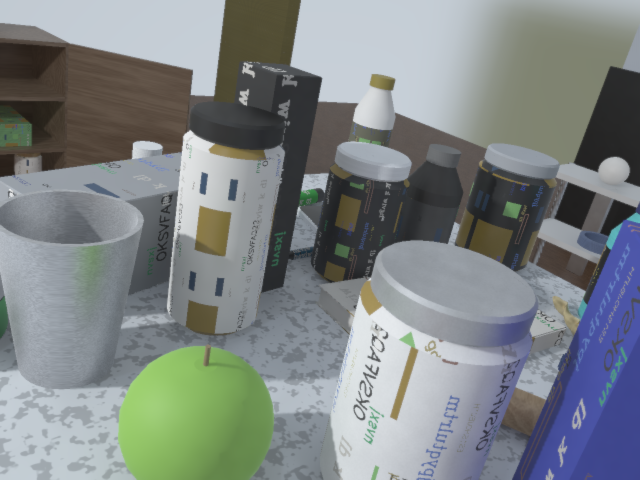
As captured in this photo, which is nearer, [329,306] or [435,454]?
[435,454]

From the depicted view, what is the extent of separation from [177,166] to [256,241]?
0.452ft

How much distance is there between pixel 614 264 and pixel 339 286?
0.25m

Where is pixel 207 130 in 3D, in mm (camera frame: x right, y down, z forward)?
(-67, -65, 346)

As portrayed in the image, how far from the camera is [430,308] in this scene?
0.23 meters

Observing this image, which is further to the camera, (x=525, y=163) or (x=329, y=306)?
(x=525, y=163)

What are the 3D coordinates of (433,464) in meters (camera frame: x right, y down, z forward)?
(0.050, 0.099, 0.256)

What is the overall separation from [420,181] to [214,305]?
24.2 cm

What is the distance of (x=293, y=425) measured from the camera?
337 millimetres

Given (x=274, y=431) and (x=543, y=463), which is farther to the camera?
(x=274, y=431)

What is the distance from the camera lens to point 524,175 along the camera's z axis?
0.56 meters

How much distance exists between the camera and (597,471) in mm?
221

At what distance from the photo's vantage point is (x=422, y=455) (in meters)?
0.26

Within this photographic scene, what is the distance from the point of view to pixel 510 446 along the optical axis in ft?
1.17

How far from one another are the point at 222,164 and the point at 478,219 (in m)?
0.33

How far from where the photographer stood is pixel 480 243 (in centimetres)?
59.4

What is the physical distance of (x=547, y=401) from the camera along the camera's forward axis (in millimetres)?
284
